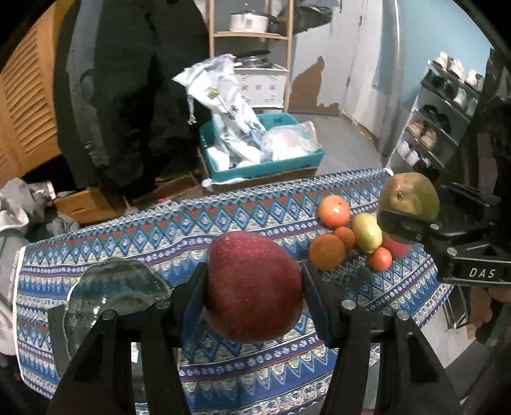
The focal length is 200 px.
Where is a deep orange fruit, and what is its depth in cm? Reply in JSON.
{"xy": [334, 208], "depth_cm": 35.3}
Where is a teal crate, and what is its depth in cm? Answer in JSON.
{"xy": [283, 118], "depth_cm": 69.7}
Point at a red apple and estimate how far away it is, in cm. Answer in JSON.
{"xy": [254, 296], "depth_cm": 9.0}
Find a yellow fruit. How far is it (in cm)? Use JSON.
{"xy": [366, 229], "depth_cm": 32.4}
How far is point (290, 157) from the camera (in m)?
0.557
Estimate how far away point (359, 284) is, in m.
0.310
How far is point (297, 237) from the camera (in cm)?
36.8
